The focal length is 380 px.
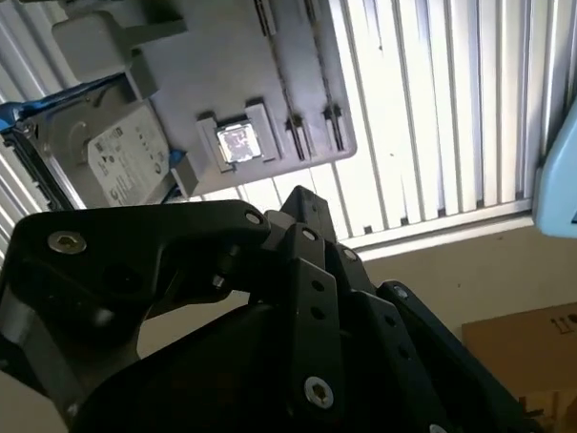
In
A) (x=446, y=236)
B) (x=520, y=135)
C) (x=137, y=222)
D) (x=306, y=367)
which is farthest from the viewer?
(x=446, y=236)

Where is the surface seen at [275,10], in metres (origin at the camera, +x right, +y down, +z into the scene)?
(-0.011, -0.164, 0.300)

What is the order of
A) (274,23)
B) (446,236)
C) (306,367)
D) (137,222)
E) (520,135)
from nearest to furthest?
(306,367)
(137,222)
(274,23)
(520,135)
(446,236)

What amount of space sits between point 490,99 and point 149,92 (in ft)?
0.989

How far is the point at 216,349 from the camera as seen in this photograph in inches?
2.78

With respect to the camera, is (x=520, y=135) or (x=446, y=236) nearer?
(x=520, y=135)

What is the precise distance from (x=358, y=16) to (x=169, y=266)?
292 mm

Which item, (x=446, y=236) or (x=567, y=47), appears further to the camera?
(x=446, y=236)

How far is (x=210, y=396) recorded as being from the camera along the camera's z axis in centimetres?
6.2

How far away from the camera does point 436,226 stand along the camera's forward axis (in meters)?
0.408

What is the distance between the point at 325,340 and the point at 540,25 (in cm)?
35.7

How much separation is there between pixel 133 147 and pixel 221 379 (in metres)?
0.269

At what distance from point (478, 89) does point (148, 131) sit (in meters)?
0.294

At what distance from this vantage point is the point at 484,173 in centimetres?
37.5

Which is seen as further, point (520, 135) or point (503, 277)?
point (503, 277)

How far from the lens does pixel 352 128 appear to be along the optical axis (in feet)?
1.138

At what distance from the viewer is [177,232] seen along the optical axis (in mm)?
91

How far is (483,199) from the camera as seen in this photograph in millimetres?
396

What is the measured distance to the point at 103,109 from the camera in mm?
269

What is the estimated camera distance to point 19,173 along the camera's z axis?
38.8 centimetres

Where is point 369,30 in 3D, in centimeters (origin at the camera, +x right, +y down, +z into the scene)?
(6.8, -15.5, 31.3)

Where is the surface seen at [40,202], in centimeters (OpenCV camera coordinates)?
(-26.7, -1.5, 40.6)

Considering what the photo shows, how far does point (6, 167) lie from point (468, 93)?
18.02 inches
